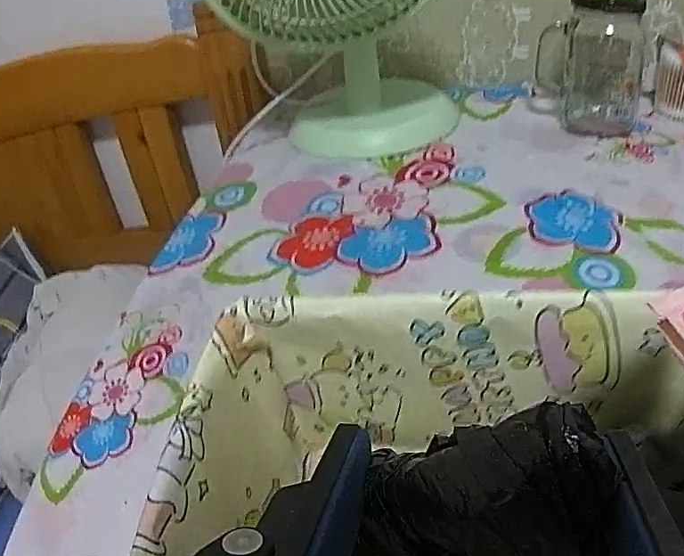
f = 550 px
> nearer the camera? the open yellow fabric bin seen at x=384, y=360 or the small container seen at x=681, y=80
Going with the open yellow fabric bin.
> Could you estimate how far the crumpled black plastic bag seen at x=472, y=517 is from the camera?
Around 9.4 centimetres.
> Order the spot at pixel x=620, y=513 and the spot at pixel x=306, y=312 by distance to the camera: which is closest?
The spot at pixel x=620, y=513, I think.
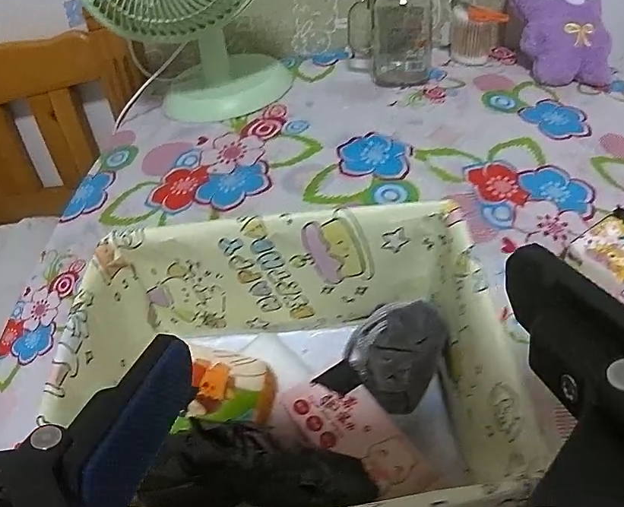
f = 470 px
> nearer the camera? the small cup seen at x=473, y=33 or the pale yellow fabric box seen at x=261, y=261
Going with the pale yellow fabric box.
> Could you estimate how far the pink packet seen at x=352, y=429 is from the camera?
Around 22.1 centimetres.
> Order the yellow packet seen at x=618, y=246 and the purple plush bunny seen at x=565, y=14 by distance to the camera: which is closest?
The yellow packet, I think.
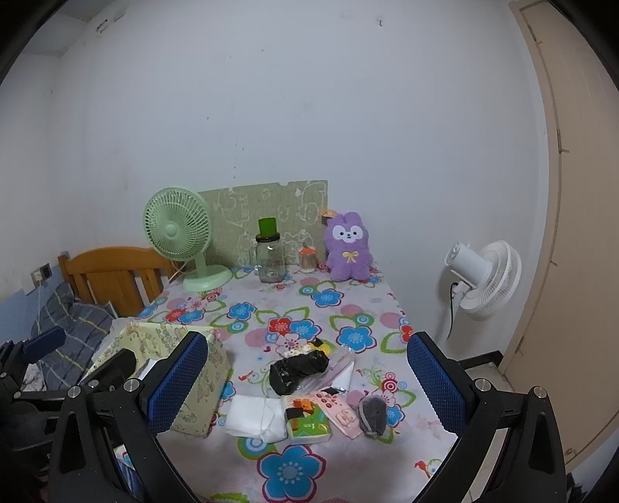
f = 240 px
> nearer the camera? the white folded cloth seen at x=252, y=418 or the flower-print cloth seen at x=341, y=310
Going with the white folded cloth.
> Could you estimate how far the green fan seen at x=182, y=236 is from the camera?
Around 57.1 centimetres.
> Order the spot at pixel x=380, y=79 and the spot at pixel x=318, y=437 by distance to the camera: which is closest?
The spot at pixel x=318, y=437, I think.
